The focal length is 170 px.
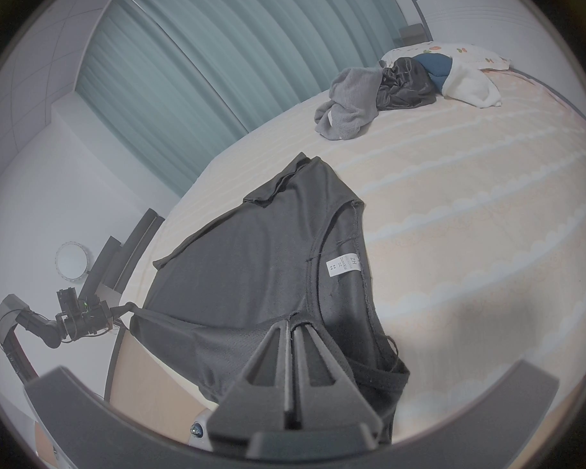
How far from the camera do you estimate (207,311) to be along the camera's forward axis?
0.216 m

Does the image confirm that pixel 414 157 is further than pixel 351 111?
No

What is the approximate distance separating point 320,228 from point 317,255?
38mm

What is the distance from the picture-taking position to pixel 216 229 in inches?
14.40

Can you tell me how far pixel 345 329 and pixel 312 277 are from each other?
61mm

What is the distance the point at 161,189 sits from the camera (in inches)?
78.92

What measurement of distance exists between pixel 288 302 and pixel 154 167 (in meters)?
2.773

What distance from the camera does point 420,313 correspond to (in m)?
0.104

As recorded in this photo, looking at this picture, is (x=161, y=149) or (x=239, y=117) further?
(x=161, y=149)

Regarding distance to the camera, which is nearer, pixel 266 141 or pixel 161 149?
pixel 266 141

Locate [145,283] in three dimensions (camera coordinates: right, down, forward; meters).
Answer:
(-0.547, 0.180, 0.472)

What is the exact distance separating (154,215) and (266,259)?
2.495 meters

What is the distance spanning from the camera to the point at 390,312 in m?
0.117

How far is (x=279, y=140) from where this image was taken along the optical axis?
0.551m

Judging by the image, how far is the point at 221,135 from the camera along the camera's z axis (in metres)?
1.469

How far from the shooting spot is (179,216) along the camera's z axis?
2.337 feet

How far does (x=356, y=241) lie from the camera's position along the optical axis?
169 millimetres

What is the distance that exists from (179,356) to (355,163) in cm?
41.3

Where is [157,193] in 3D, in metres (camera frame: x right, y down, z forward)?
(-1.959, -0.594, 1.948)

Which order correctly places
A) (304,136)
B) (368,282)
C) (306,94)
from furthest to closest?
(306,94) → (304,136) → (368,282)

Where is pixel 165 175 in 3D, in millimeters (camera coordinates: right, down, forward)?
(-1847, -859, 1964)

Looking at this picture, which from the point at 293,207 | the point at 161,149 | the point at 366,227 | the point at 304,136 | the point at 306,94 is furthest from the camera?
the point at 161,149

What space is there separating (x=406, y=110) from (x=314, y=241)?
1.248ft
